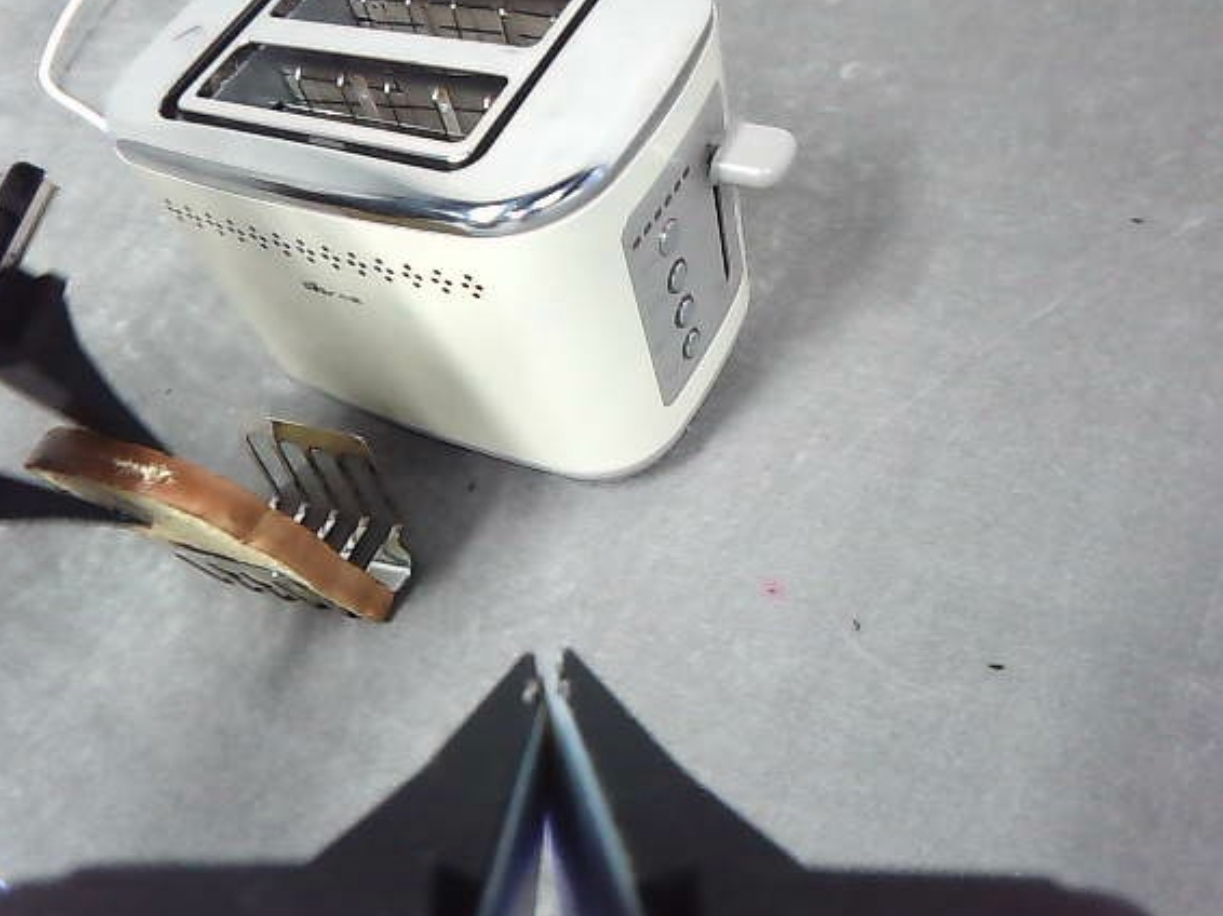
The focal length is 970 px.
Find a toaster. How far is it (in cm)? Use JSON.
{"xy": [457, 189], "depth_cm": 32.8}
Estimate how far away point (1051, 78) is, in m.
0.537
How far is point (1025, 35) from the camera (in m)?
0.560
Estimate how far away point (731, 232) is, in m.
0.420
